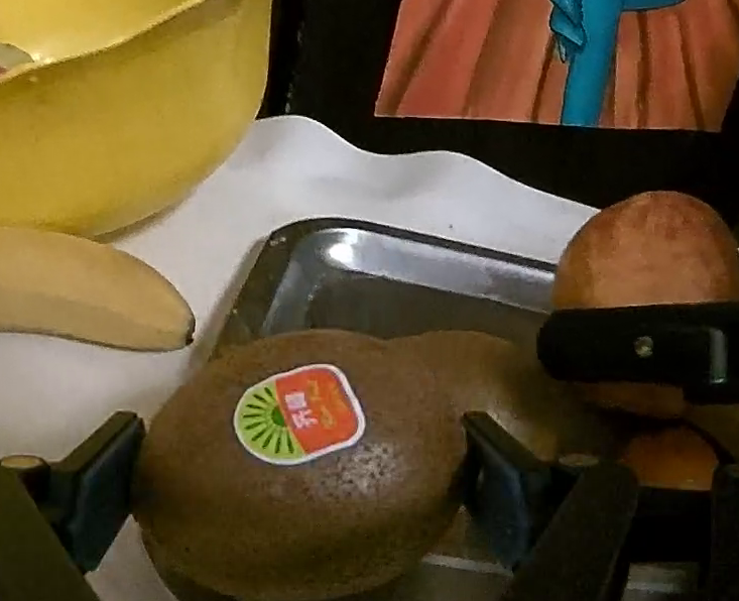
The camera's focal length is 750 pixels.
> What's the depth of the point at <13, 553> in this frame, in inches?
2.9 in
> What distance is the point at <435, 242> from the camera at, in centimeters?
31.2 cm
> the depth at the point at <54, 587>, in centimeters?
6.9 cm
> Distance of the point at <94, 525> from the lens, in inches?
4.3 in
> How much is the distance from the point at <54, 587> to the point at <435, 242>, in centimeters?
25.5 cm
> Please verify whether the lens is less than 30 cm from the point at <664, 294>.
yes
